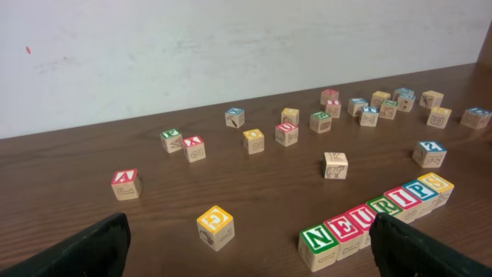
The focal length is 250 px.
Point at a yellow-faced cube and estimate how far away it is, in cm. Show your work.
Position in the image: (254, 139)
Endpoints: (252, 130), (256, 152)
Size in pixels = √((256 - 252)² + (152 - 130)²) = 22 px
True size ≈ 3.8 cm
Distance from the camera = focal length × true size / size in pixels = 250 × 3.8 / 22 = 43.2 cm
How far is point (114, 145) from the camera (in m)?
0.48
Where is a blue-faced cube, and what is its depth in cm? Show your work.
Position in the image: (429, 152)
Endpoints: (429, 141), (429, 167)
Size in pixels = 167 - 141 = 26 px
True size ≈ 4.0 cm
Distance from the camera = focal length × true size / size in pixels = 250 × 4.0 / 26 = 38.5 cm
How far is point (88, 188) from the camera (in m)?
0.38
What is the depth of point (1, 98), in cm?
49.2
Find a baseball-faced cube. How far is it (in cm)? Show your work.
Position in the image: (216, 220)
Endpoints: (203, 214), (229, 240)
Size in pixels = √((229 - 203)² + (240 - 214)²) = 37 px
True size ≈ 4.1 cm
Distance from the camera = focal length × true size / size in pixels = 250 × 4.1 / 37 = 27.7 cm
